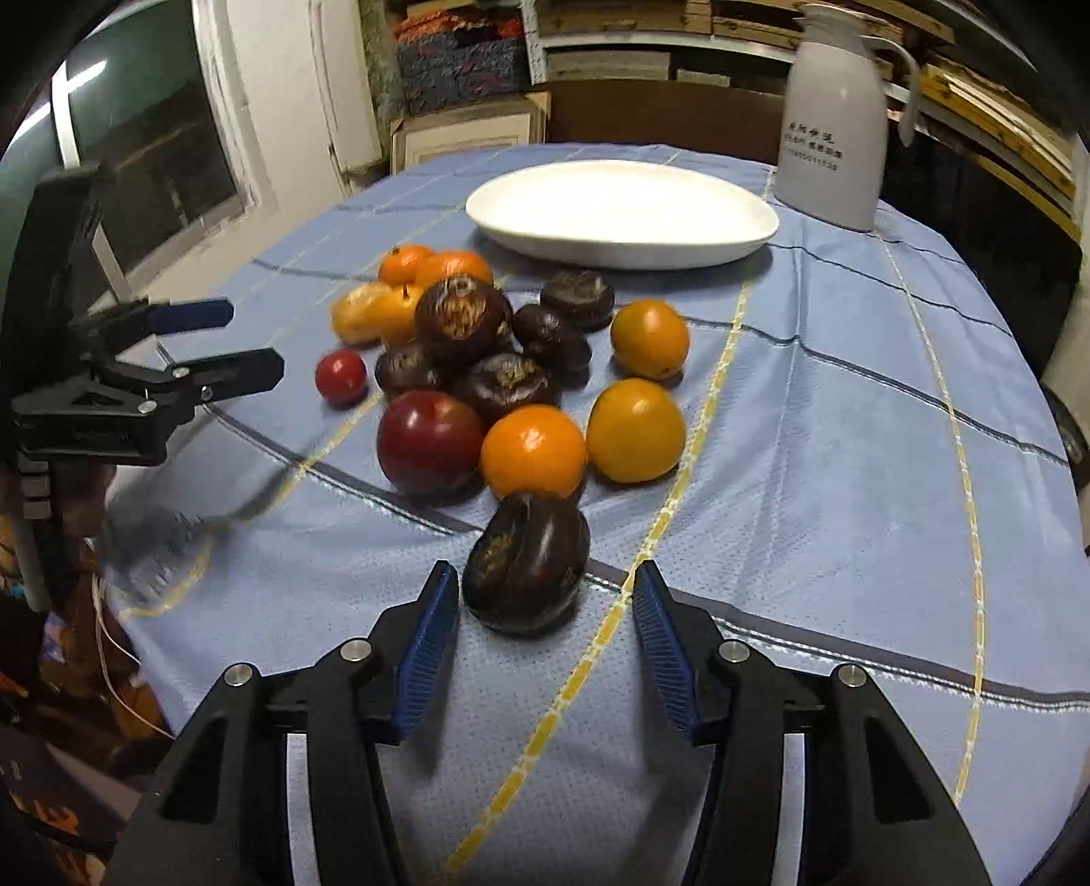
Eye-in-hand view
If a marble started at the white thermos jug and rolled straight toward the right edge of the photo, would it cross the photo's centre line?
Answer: No.
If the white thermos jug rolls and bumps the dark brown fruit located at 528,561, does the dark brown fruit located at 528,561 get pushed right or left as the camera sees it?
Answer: Left.
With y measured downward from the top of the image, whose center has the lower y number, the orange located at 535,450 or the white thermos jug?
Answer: The white thermos jug.
